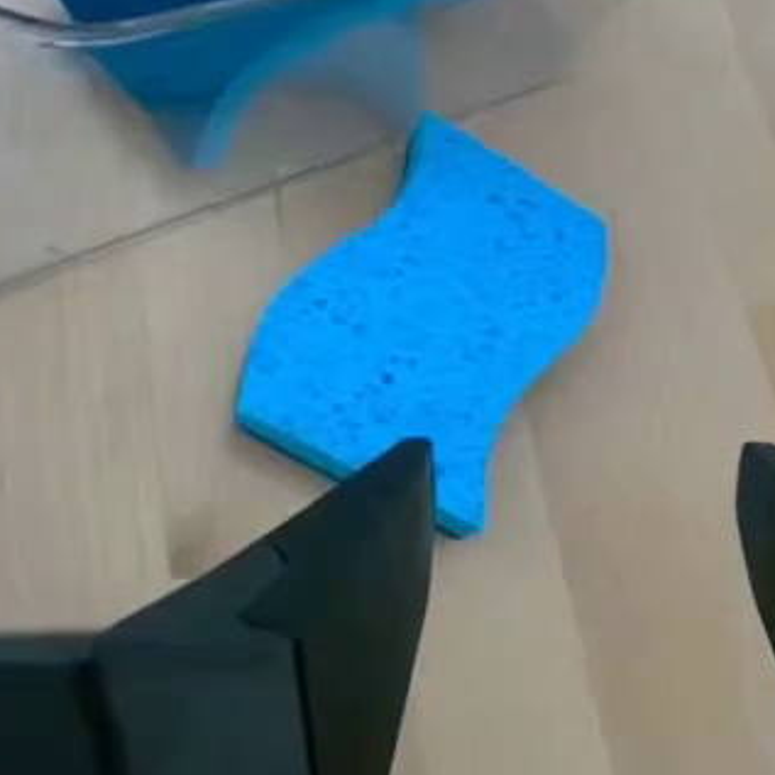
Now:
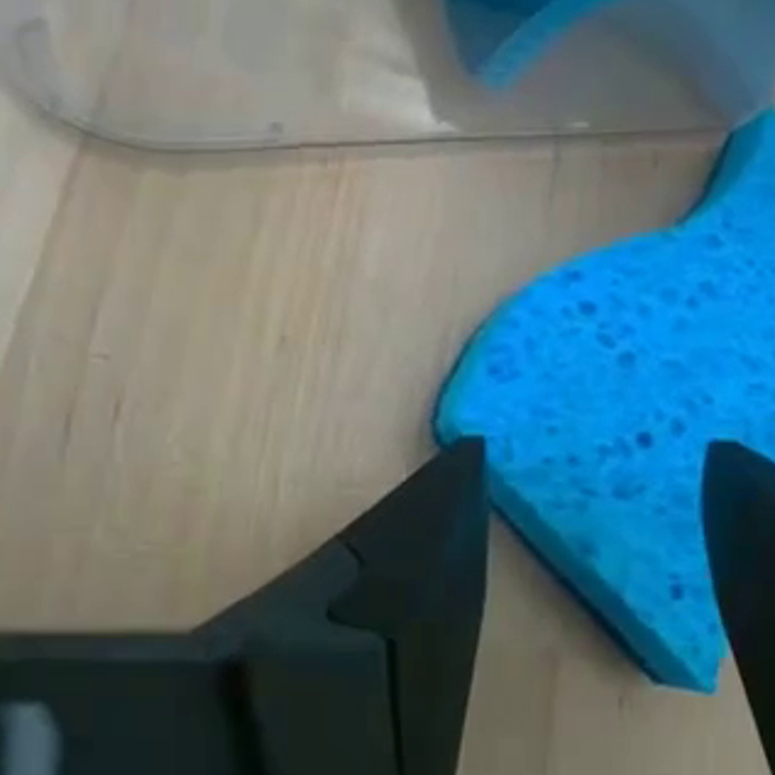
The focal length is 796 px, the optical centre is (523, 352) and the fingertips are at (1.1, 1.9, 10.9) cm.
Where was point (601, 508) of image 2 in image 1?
[367, 434]
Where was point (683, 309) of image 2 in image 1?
[394, 280]
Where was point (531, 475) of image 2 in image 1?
[310, 428]
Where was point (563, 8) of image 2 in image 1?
[235, 96]
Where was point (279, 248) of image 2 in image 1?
[84, 334]
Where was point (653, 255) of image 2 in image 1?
[361, 249]
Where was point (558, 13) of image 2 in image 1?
[233, 100]
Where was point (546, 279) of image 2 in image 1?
[284, 293]
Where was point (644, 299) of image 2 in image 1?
[361, 283]
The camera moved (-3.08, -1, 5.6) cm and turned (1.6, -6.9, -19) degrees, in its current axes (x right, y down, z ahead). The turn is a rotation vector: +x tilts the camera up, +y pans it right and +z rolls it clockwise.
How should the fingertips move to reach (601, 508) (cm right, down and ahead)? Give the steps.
Match in image 1: (367, 434)
Lens distortion: small
Without the rotation = (367, 434) rotated by (-1.6, 6.9, 19) degrees = (441, 416)
Disparity in x = 441 - 601 = -160 px
Pixels from centre = 441 - 523 = -82 px
Depth = (focal length × move right - pixels from centre × move ahead) / disparity = (796 × (-3.08) - (-82) × 5.6) / (-160) = (-2451.68 - (-459.2)) / (-160) = -1992.48 / (-160) = 12.5 cm
Right of the camera = (x - centre x) × depth / focal length = (601 - 523) × 12.5 / 796 = 1.2 cm
Down from the camera = (y - centre y) × depth / focal length = (508 - 352) × 12.5 / 796 = 2.4 cm
Offset = (right, down, depth) - fingertips = (1.2, 2.4, 12.5) - (1.1, 1.9, 10.9) = (0.1, 0.5, 1.6) cm
Between the fingers? maybe
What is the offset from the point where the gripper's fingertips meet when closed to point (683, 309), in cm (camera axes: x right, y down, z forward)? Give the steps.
Match in image 1: (394, 280)
Lens distortion: small
Without the rotation = (394, 280) rotated by (-1.6, 6.9, 19) degrees = (516, 281)
Disparity in x = 516 - 683 = -167 px
Pixels from centre = 516 - 523 = -7 px
Depth = (focal length × move right - pixels from centre × move ahead) / disparity = (796 × (-3.08) - (-7) × 5.6) / (-167) = (-2451.68 - (-39.2)) / (-167) = -2412.48 / (-167) = 14.4 cm
Right of the camera = (x - centre x) × depth / focal length = (683 - 523) × 14.4 / 796 = 2.9 cm
Down from the camera = (y - centre y) × depth / focal length = (309 - 352) × 14.4 / 796 = -0.8 cm
Offset = (right, down, depth) - fingertips = (2.9, -0.8, 14.4) - (1.1, 1.9, 10.9) = (1.8, -2.7, 3.5) cm
Between the fingers? no
